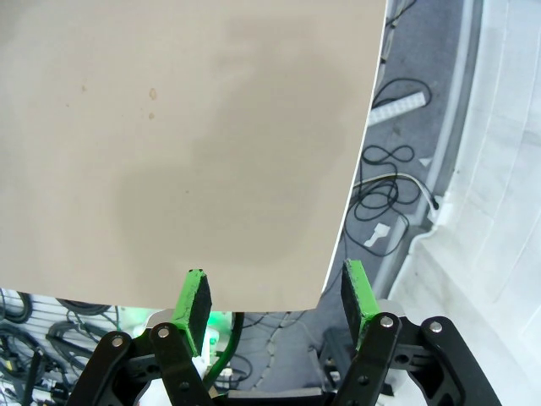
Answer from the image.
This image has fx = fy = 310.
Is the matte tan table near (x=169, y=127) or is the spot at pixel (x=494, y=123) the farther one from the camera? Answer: spot at pixel (x=494, y=123)
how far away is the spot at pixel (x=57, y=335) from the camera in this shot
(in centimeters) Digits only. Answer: 56.7
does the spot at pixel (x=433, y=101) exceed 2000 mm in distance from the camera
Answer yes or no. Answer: No
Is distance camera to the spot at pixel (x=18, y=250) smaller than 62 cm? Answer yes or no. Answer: Yes
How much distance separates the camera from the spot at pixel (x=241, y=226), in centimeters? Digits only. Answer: 35.2
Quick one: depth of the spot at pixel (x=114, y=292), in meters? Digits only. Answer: 0.371
